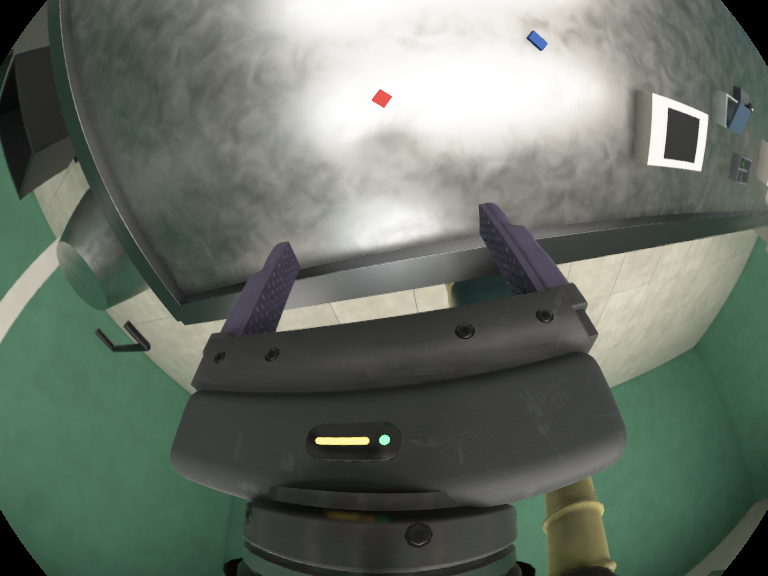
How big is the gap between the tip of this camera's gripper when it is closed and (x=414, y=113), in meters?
0.338

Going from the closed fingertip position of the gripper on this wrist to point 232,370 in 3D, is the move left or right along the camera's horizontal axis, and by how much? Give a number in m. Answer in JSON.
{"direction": "left", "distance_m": 0.042}

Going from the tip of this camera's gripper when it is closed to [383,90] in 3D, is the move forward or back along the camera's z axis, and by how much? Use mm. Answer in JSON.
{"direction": "forward", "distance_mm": 193}

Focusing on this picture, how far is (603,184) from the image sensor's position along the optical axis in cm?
41.5

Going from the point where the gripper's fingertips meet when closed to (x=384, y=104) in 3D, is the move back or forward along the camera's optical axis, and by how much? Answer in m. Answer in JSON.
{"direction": "forward", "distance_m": 0.191}

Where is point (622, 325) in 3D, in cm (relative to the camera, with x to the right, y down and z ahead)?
(266.3, 41.9, 212.3)

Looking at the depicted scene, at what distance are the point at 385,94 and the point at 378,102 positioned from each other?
1.7 centimetres

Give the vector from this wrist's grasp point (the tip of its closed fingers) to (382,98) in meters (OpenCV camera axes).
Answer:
(-0.002, -0.257, 0.184)

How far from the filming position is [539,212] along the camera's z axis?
476 millimetres

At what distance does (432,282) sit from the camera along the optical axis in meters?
0.550

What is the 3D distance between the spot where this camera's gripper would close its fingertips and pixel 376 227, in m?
0.373

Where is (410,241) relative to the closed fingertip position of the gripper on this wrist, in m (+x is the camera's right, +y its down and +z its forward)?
(0.054, -0.064, 0.382)

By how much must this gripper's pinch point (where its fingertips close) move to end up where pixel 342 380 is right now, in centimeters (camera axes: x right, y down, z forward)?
(-0.9, 5.1, -9.3)

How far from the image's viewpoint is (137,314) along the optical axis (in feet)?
6.715

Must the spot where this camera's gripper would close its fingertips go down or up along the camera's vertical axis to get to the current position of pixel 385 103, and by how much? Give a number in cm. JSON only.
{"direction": "up", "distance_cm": 25.0}

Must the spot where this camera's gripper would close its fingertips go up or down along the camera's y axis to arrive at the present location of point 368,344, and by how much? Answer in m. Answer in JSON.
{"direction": "down", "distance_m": 0.044}

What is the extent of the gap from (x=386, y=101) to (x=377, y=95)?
0.66 inches

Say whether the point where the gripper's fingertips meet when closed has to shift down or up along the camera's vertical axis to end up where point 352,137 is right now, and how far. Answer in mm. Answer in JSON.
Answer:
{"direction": "up", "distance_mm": 222}

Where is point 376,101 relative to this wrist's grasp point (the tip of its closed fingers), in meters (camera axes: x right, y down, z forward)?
(-0.011, -0.253, 0.187)
